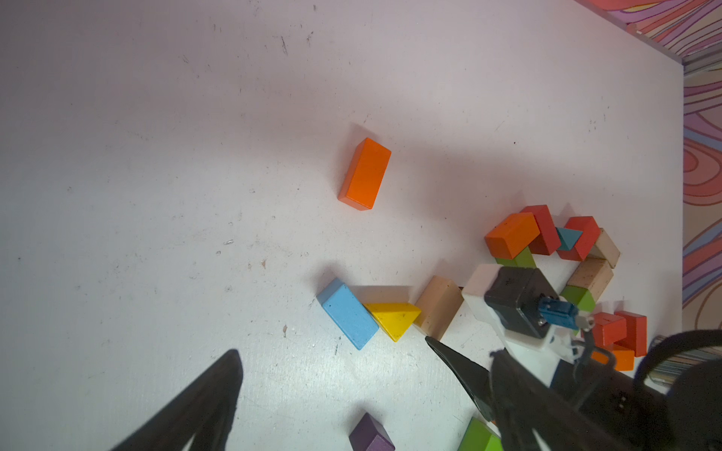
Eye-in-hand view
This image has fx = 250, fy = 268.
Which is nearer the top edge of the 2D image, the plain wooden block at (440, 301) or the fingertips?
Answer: The plain wooden block at (440, 301) is closer to the top edge than the fingertips.
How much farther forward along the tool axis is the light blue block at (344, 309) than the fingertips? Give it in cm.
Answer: The light blue block at (344, 309) is 11.1 cm ahead.
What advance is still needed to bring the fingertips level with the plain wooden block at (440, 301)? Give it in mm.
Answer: 140 mm more.
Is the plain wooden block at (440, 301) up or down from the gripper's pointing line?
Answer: In the end effector's frame, pointing straight at the plain wooden block at (440, 301) requires the gripper to move down.
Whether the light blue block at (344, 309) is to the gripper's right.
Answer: no
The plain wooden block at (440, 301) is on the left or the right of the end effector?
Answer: I'd say right.
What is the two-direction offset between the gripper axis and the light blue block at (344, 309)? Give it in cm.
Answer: To center the light blue block at (344, 309) on the tool axis, the gripper moves 1.6 cm left and 8.4 cm down.
